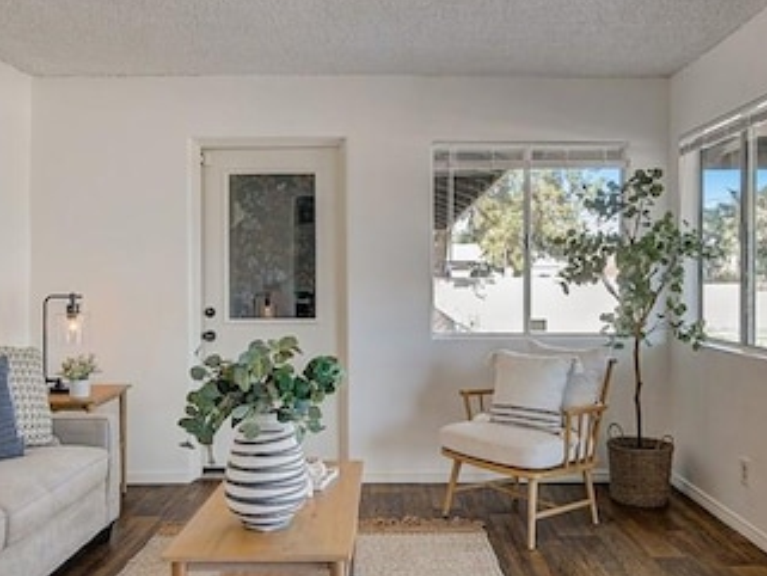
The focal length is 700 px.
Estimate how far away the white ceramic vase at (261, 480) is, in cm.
217.0
